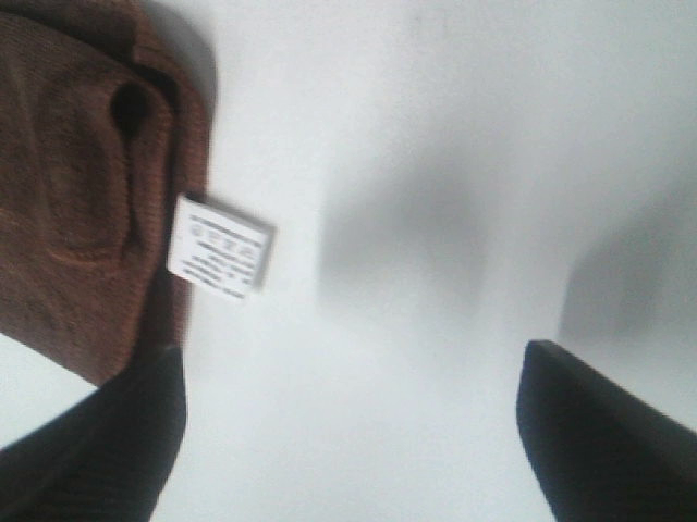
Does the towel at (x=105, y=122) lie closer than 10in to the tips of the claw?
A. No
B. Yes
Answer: B.
